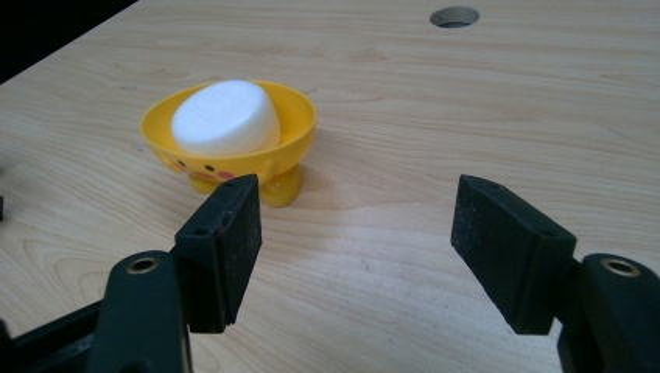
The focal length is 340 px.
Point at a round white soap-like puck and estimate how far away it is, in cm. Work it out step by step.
Pixel: (226, 122)
Endpoints: (172, 130), (272, 109)
Apparent span = √((272 − 172)² + (130 − 109)²) = 102 px
Physical span ≈ 6.3 cm
Depth = focal length × physical span ÷ apparent span = 340 × 6.3 ÷ 102 = 21.0 cm
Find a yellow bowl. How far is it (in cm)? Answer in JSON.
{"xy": [271, 163], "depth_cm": 19.1}
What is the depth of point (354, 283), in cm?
18.7
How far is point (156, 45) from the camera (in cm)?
44.5
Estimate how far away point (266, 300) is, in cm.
18.9
